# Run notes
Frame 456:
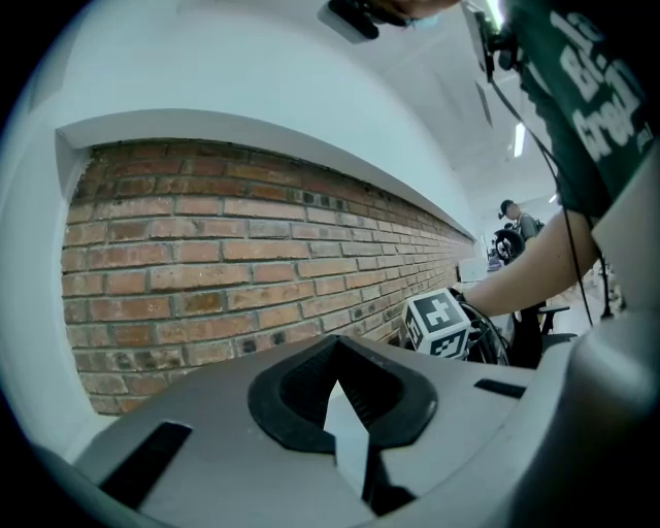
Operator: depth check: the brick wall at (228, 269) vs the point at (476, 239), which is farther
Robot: the point at (476, 239)
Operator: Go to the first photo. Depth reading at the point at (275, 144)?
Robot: 14.2 inches
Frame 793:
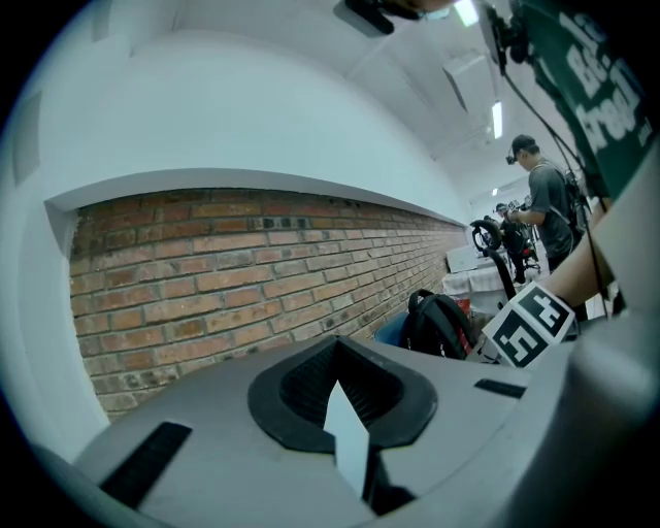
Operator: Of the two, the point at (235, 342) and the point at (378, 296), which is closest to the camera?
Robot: the point at (235, 342)
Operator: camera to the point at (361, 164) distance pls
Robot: 27.1 inches
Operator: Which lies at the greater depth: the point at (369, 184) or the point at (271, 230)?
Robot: the point at (369, 184)
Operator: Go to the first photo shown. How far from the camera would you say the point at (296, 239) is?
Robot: 17.7 inches
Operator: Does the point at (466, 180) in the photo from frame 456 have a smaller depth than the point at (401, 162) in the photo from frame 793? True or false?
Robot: false
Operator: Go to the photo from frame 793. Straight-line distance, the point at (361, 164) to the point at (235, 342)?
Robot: 35.4 inches
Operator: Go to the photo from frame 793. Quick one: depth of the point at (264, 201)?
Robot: 21.0 inches
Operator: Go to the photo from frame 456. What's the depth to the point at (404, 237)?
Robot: 32.7 inches
